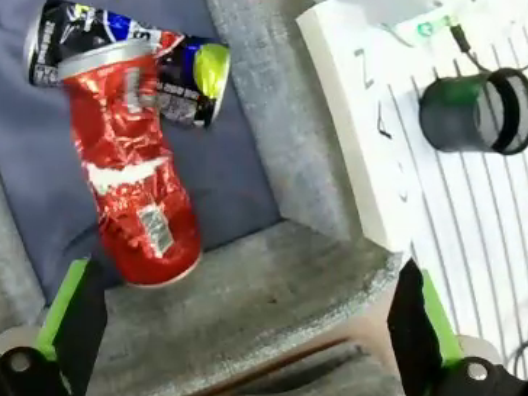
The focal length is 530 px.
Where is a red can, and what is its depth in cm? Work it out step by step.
Pixel: (148, 229)
Endpoints: (102, 47), (160, 284)
Span in pixels = sqrt((160 - 102)^2 + (284 - 47)^2) = 244 px
Real span ≈ 12.9 cm
Distance from the camera = focal length * real span / span in pixels = 530 * 12.9 / 244 = 28.0 cm
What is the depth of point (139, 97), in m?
0.261
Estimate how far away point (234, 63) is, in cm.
32.8
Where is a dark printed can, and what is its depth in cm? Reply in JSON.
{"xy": [195, 63], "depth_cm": 28.5}
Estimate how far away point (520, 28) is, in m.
0.543
